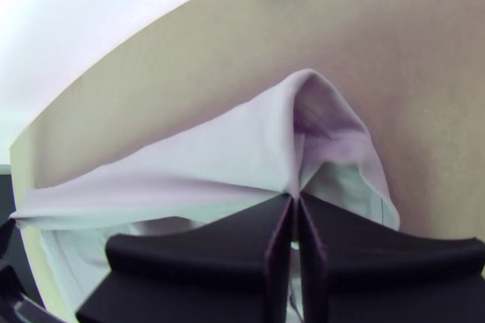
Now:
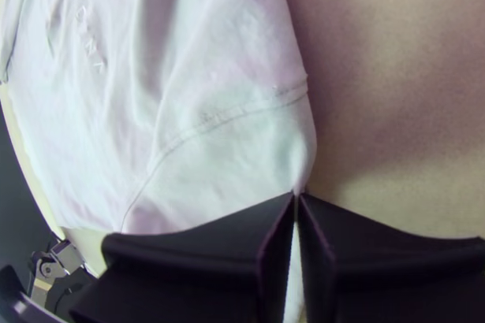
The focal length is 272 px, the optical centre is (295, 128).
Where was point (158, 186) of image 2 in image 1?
out of view
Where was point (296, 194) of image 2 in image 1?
on the gripper
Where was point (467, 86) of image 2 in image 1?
out of view
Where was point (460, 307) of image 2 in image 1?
on the gripper
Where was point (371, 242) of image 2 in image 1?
on the gripper
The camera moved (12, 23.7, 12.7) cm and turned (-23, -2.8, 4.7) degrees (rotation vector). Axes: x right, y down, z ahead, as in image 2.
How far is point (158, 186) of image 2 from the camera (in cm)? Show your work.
Same point in image 1: out of view, so can't triangulate
Depth by eye ≈ 14.7 cm
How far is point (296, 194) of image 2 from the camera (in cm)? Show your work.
Same point in image 1: it moves with the camera, so can't triangulate
Depth by eye ≈ 10.7 cm
